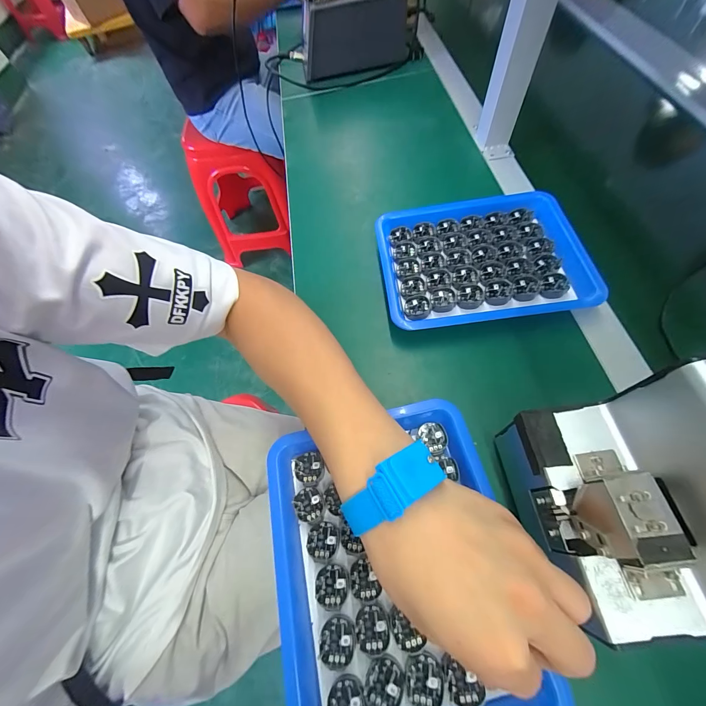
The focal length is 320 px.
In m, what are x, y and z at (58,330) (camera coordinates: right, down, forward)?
(-0.196, -0.015, 0.212)

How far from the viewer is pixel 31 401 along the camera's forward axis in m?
0.226

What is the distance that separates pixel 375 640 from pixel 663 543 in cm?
18.5

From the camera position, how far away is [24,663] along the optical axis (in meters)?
0.205

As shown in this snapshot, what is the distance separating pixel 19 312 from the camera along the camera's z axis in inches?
7.36

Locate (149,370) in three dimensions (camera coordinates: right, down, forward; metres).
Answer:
(-0.324, 0.028, 0.506)

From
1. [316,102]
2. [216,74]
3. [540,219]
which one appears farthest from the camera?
[216,74]

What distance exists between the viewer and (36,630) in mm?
215

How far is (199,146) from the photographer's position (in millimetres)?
1058

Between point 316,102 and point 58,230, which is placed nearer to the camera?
point 58,230

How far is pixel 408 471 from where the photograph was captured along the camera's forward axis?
0.562ft

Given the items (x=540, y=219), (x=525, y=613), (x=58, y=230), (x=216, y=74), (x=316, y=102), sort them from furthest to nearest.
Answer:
1. (x=216, y=74)
2. (x=316, y=102)
3. (x=540, y=219)
4. (x=58, y=230)
5. (x=525, y=613)

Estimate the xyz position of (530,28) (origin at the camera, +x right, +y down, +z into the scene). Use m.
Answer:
(0.212, -0.389, 0.382)

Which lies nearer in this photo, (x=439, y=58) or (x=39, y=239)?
(x=39, y=239)

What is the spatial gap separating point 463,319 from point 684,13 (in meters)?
1.079

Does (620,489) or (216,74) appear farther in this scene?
(216,74)

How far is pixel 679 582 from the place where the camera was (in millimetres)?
166

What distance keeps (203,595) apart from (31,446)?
0.214 meters

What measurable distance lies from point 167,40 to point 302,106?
555 millimetres

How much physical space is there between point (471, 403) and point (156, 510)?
32.9cm

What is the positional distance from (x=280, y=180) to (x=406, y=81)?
0.598m

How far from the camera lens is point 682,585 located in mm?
165

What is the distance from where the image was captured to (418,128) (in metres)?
0.512
